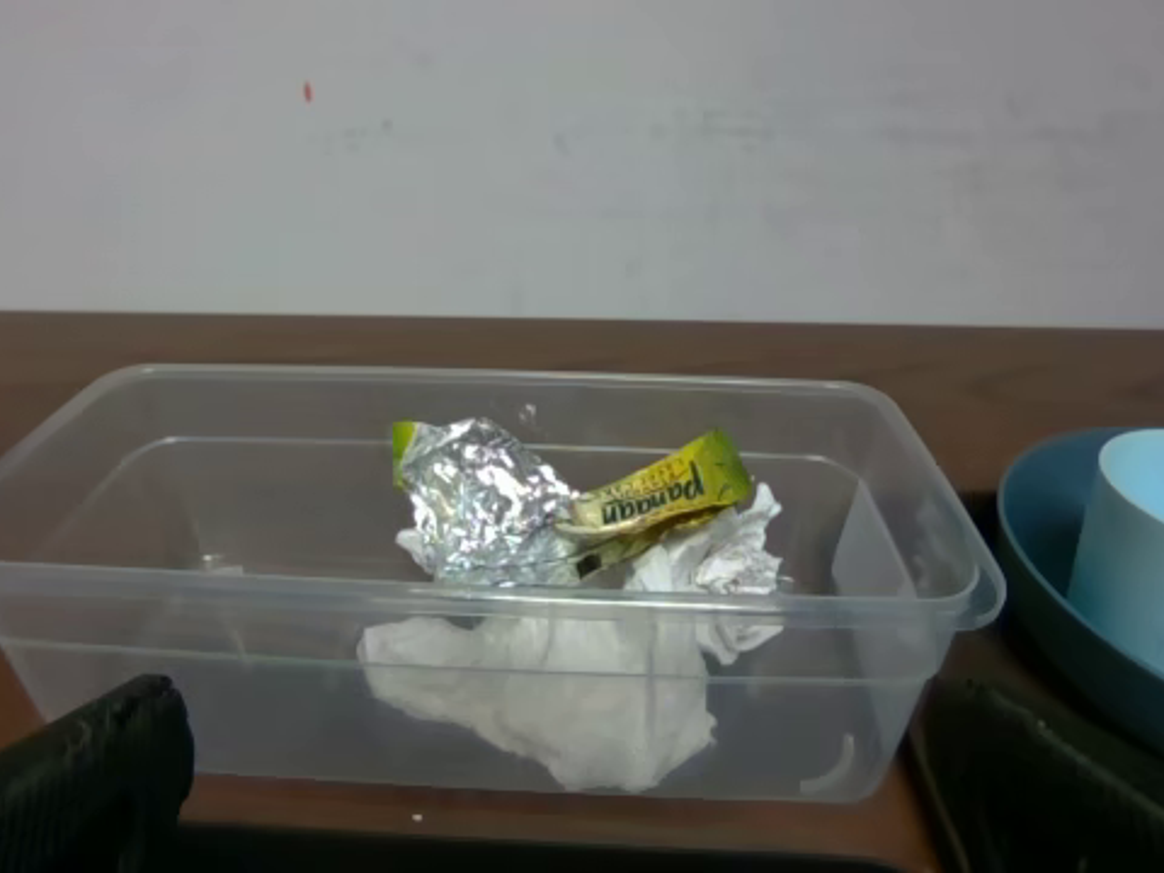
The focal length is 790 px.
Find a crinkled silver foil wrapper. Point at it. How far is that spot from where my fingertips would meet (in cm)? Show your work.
Where the fingertips would meet: at (546, 717), depth ≈ 9.5 cm
Crinkled silver foil wrapper: at (491, 498), depth ≈ 31.6 cm
Ahead = object depth - fingertip depth = 31.6 - 9.5 = 22.1 cm
Right of the fingertips ≈ -2.4 cm
Down from the fingertips ≈ -1.0 cm
Total distance = √(ahead² + right² + down²) = √(22.1² + (-2.4)² + (-1.0)²) = 22.3 cm
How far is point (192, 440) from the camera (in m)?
0.33
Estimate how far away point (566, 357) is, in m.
0.55
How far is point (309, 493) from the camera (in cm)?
34.5
